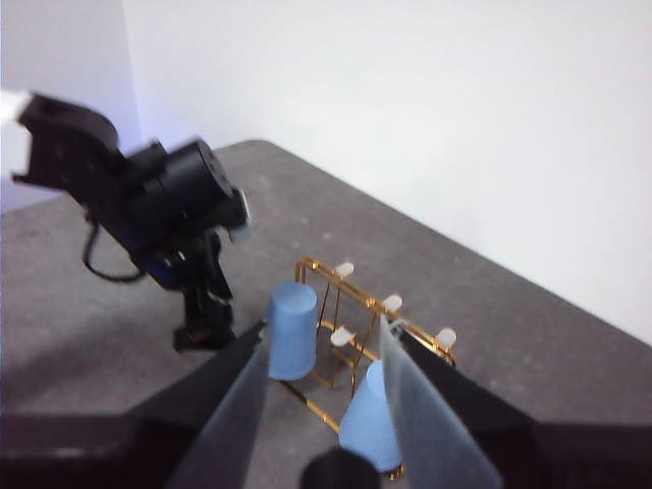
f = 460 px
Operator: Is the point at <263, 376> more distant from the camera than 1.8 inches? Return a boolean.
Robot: True
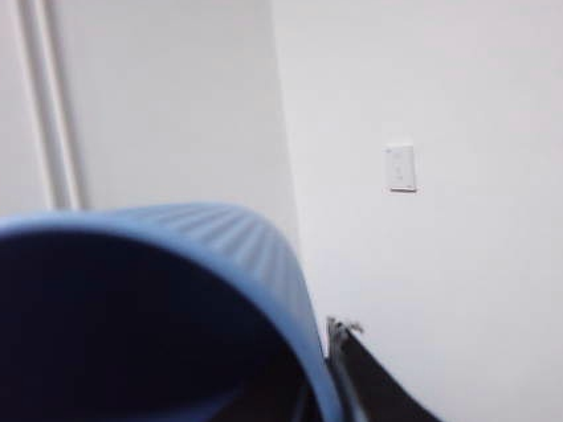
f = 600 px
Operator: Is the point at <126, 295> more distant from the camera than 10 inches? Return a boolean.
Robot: False
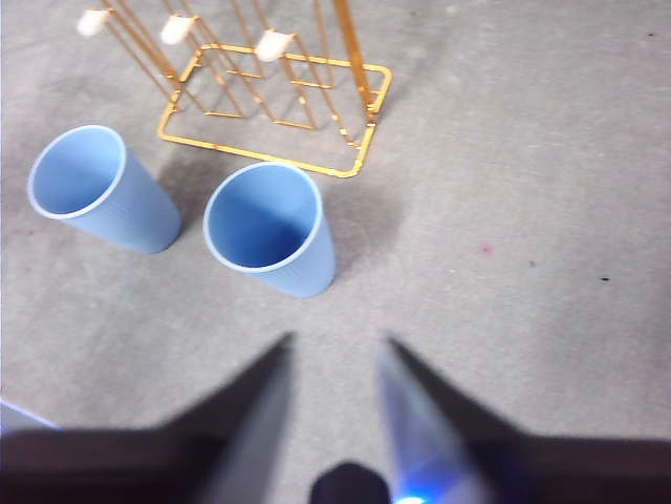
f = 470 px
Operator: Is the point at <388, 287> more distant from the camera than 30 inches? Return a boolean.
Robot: False
